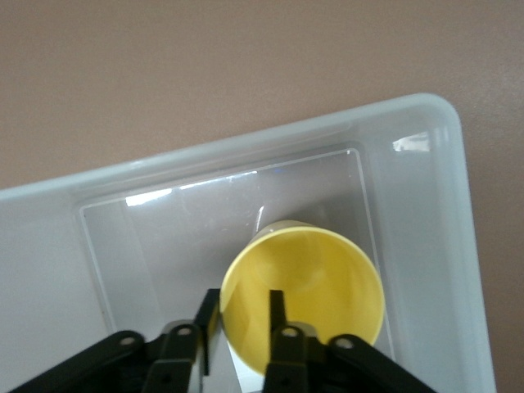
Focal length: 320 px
How far in front of the end effector tip, along its axis, is the cup at pixel (328, 280)? Round it.
Answer: roughly 4 centimeters
Tell me which way, left or right, the TCP should go for the cup at pixel (328, 280).
Answer: right
